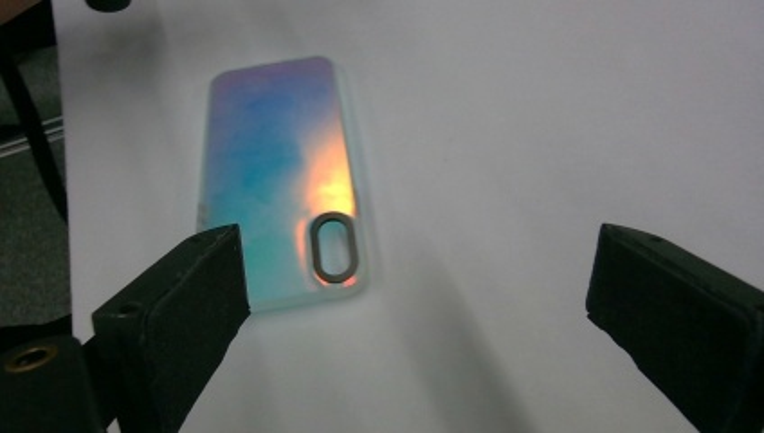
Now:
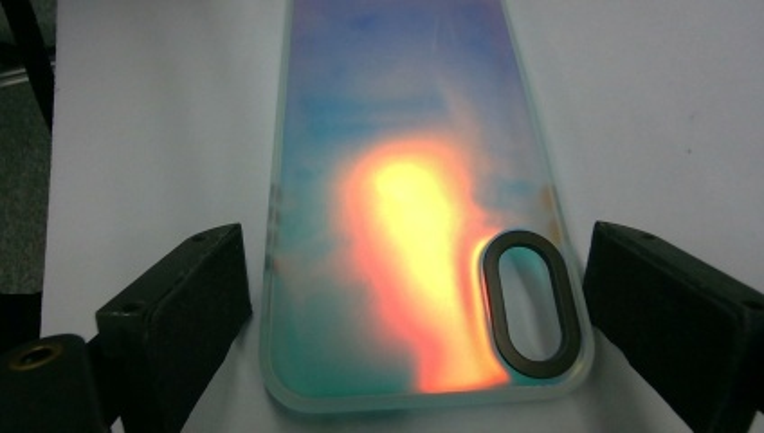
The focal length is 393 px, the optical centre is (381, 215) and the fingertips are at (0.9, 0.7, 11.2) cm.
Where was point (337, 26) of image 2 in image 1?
[240, 106]
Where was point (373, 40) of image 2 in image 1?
[263, 112]
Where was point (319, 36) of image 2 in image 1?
[228, 116]
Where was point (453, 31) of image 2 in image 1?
[305, 105]
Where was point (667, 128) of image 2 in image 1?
[435, 148]
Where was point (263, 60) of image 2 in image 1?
[195, 131]
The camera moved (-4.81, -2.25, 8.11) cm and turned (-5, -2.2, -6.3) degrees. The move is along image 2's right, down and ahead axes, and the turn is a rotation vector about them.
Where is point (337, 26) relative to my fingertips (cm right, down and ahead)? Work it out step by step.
Same point in image 1: (240, 106)
Lens distortion: small
Without the rotation = (240, 106) rotated by (5, 2.2, 6.3) degrees = (268, 55)
Parallax in x = 268 - 337 = -69 px
Pixels from centre = 268 - 381 = -113 px
Depth = (focal length * move right - pixels from centre * move ahead) / parallax = (393 * (-4.81) - (-113) * 8.11) / (-69) = (-1890.33 - (-916.43)) / (-69) = -973.9 / (-69) = 14.1 cm
Right of the camera = (x - centre x) * depth / focal length = (337 - 381) * 14.1 / 393 = -1.6 cm
Down from the camera = (y - centre y) * depth / focal length = (26 - 215) * 14.1 / 393 = -6.8 cm
From the fingertips = (right, down, depth) - fingertips = (-1.6, -6.8, 14.1) - (0.9, 0.7, 11.2) = (-2.5, -7.5, 2.9) cm
Is that point where the fingertips would close? no
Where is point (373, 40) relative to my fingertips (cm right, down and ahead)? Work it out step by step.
Same point in image 1: (263, 112)
Lens distortion: small
Without the rotation = (263, 112) rotated by (5, 2.2, 6.3) degrees = (290, 64)
Parallax in x = 290 - 373 = -83 px
Pixels from centre = 290 - 381 = -91 px
Depth = (focal length * move right - pixels from centre * move ahead) / parallax = (393 * (-4.81) - (-91) * 8.11) / (-83) = (-1890.33 - (-738.01)) / (-83) = -1152.32 / (-83) = 13.9 cm
Right of the camera = (x - centre x) * depth / focal length = (373 - 381) * 13.9 / 393 = -0.3 cm
Down from the camera = (y - centre y) * depth / focal length = (40 - 215) * 13.9 / 393 = -6.2 cm
From the fingertips = (right, down, depth) - fingertips = (-0.3, -6.2, 13.9) - (0.9, 0.7, 11.2) = (-1.2, -6.9, 2.7) cm
Is that point where the fingertips would close? no
